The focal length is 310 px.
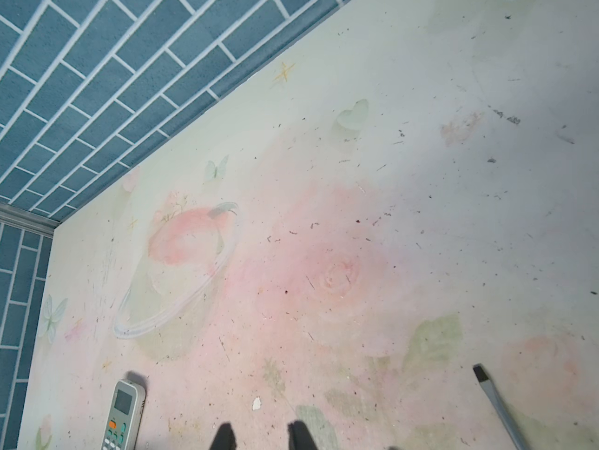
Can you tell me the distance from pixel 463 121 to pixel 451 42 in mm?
81

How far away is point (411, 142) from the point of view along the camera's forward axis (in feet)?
1.018

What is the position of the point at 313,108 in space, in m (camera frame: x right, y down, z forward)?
(0.013, -0.124, 0.386)

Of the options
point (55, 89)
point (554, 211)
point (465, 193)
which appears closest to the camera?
point (554, 211)

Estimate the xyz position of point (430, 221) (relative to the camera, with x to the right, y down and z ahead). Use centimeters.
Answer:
(10.5, -0.1, 27.8)

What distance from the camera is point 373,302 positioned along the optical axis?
0.275 meters

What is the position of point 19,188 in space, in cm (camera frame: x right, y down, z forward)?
(-60.4, -7.6, 61.2)

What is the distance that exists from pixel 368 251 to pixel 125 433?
356mm

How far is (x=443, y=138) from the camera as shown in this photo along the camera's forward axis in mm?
298

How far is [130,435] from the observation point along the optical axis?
343 millimetres

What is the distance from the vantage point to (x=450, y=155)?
0.290 m

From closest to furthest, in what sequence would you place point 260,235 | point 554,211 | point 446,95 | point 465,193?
1. point 554,211
2. point 465,193
3. point 446,95
4. point 260,235

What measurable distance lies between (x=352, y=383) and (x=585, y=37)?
0.971ft

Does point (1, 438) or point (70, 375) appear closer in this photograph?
point (70, 375)

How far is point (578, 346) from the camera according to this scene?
0.209m

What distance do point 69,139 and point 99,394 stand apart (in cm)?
42.2

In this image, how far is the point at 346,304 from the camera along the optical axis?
0.936ft

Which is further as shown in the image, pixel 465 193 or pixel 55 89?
pixel 55 89

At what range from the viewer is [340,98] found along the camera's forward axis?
371mm

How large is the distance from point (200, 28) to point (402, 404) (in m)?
0.473

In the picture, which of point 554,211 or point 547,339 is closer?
point 547,339

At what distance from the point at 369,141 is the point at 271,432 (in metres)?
0.277

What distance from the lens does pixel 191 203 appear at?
1.465 feet
